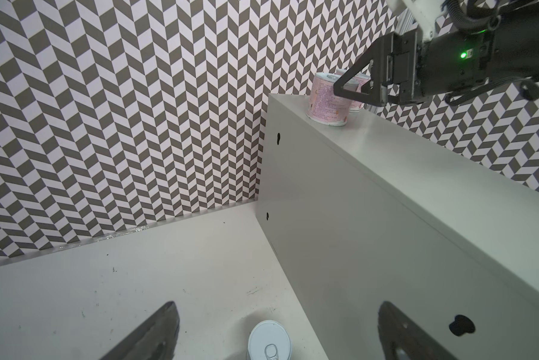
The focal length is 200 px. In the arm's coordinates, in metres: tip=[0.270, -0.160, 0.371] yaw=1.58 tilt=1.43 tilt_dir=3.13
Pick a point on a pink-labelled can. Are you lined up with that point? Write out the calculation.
Pink-labelled can: at (329, 108)
Going straight down, the gripper lands: below the image
Error right in the image ≈ 0.095 m
Error up in the image ≈ 0.298 m
Image right, in the arm's axes = (cos(yaw), sin(yaw)) = (cos(1.58), sin(1.58)) = (-0.009, 1.000)
Image up, in the arm's axes = (-sin(yaw), cos(yaw)) = (-1.000, -0.009)
Move = error right · image right + error up · image up = 0.095 · (-0.009, 1.000) + 0.298 · (-1.000, -0.009) = (-0.299, 0.092) m
New position = tip + move = (0.270, -0.160) + (-0.299, 0.092) = (-0.029, -0.068) m
Distance to move = √((-0.299)² + 0.092²) = 0.313 m
Lined up (within 0.02 m)? 0.313 ≥ 0.02, so no
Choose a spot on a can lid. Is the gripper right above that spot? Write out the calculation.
Can lid: at (269, 340)
Going straight down, the gripper lands: below the image
Error right in the image ≈ 0.032 m
Error up in the image ≈ 0.103 m
Image right, in the arm's axes = (cos(yaw), sin(yaw)) = (cos(1.58), sin(1.58)) = (-0.009, 1.000)
Image up, in the arm's axes = (-sin(yaw), cos(yaw)) = (-1.000, -0.009)
Move = error right · image right + error up · image up = 0.032 · (-0.009, 1.000) + 0.103 · (-1.000, -0.009) = (-0.103, 0.031) m
New position = tip + move = (0.270, -0.160) + (-0.103, 0.031) = (0.167, -0.129) m
Distance to move = √((-0.103)² + 0.031²) = 0.108 m
Lined up (within 0.02 m)? 0.108 ≥ 0.02, so no
